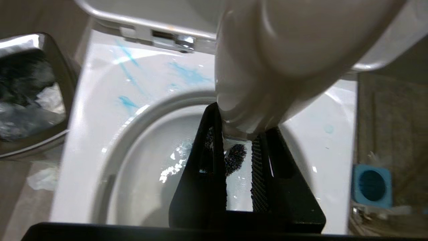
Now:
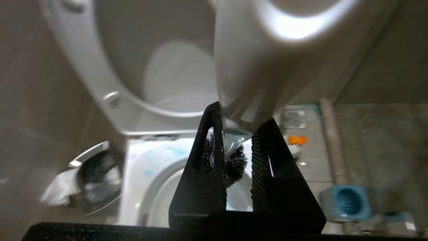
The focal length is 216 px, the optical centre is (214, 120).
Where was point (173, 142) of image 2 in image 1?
[183, 56]
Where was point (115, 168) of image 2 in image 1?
[57, 87]
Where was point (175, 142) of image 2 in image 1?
[186, 56]
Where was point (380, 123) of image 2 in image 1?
[398, 102]
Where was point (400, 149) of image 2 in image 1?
[411, 133]
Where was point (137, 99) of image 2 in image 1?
out of view
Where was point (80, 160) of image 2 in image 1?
out of view
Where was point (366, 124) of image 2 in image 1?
[385, 99]
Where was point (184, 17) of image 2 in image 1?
out of view
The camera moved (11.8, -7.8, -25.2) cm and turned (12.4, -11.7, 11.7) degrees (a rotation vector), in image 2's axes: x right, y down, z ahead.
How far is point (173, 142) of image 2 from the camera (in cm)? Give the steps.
Match in image 1: (183, 56)
Lens distortion: small
Corrected for the turn = (183, 56) rotated by (-12.4, 11.7, -11.7) degrees = (220, 108)
Disparity in x = 220 − 173 = 47 px
Pixels from centre = 220 − 214 = 6 px
Depth = (focal length × move right − pixels from centre × move ahead) ÷ disparity = (216 × 11.8 − 6 × (-25.2)) ÷ 47 = (2548.8 − (-151.2)) ÷ 47 = 2700 ÷ 47 = 57.4 cm
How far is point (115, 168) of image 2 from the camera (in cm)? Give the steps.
Match in image 1: (57, 87)
Lens distortion: small
Corrected for the turn = (57, 87) rotated by (-12.4, 11.7, -11.7) degrees = (117, 160)
Disparity in y = 160 − 168 = -8 px, too small to triangulate
Depth ≈ 82.0 cm
